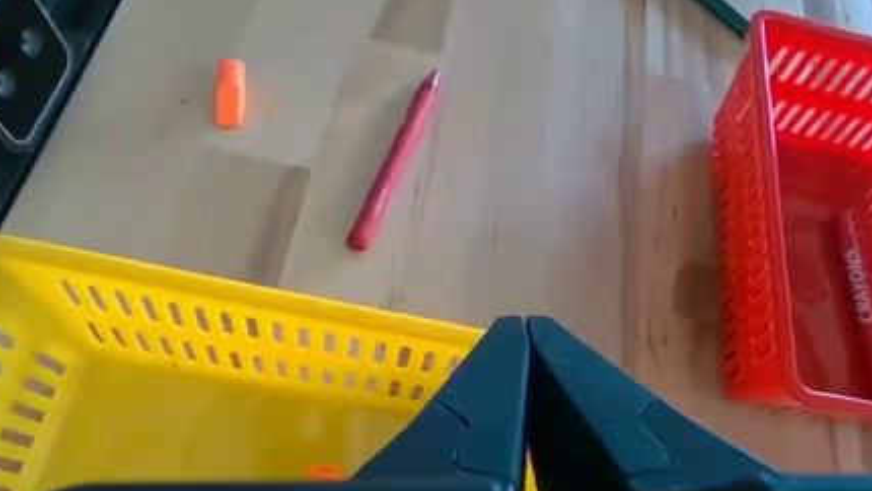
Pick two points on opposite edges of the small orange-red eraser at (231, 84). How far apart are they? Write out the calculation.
Actual span ≈ 2.6 cm
Endpoints: (231, 59), (231, 126)
Span in pixels = 126 − 59 = 67 px
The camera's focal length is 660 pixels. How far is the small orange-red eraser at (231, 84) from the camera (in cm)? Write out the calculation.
Depth = focal length × actual span ÷ span in pixels = 660 × 2.6 ÷ 67 = 25.6 cm
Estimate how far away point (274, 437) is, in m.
0.20
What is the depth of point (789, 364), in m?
0.19
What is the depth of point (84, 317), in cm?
18.6
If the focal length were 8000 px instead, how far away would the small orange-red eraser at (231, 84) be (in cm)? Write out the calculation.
Depth = focal length × actual span ÷ span in pixels = 8000 × 2.6 ÷ 67 = 310.4 cm
